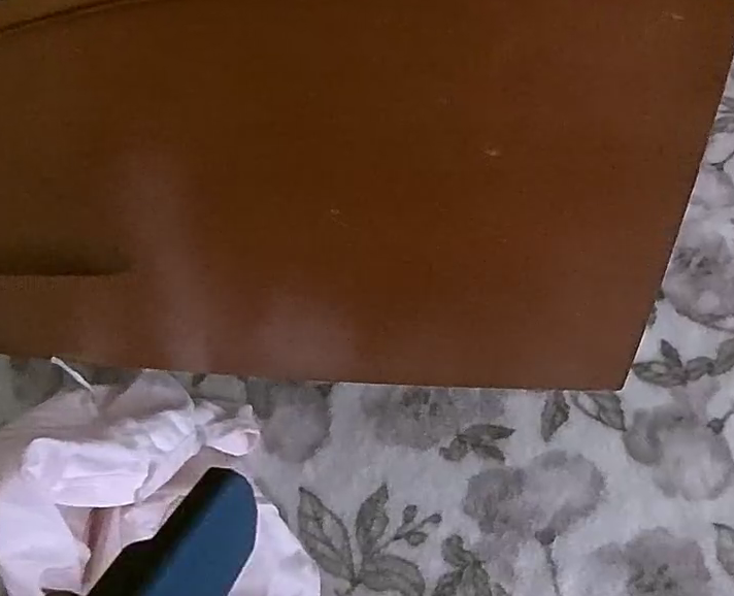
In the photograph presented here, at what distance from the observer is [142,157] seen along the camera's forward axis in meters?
0.132

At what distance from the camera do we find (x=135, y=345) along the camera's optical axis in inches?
8.34

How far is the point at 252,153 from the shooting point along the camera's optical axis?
12.6 centimetres

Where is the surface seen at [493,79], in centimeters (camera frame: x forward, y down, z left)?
(10.1, -3.7, -2.0)

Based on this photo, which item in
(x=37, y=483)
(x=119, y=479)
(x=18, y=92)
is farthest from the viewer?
(x=119, y=479)

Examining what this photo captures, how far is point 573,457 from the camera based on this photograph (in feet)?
0.974

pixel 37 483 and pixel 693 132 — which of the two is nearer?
pixel 693 132

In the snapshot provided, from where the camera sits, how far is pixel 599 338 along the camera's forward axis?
16.3 cm

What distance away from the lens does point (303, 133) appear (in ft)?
0.392

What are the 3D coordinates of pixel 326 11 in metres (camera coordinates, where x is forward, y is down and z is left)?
(0.096, -0.046, 0.008)

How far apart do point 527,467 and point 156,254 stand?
0.703 ft

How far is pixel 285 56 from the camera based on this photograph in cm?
10.5

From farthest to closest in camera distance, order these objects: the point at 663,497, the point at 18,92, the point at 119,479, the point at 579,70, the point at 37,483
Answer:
the point at 663,497 → the point at 119,479 → the point at 37,483 → the point at 18,92 → the point at 579,70

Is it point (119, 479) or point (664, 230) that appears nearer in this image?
point (664, 230)

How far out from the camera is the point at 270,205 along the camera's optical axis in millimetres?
139

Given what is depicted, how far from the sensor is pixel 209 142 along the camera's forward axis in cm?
12.5

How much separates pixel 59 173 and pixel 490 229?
10.5cm

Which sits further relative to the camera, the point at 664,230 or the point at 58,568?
the point at 58,568

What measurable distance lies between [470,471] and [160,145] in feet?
0.762

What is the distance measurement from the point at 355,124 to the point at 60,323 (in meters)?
0.148

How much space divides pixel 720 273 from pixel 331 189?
296 mm

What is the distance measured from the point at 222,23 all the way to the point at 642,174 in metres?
0.083

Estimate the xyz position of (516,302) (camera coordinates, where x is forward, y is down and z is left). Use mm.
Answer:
(155, 1, -37)
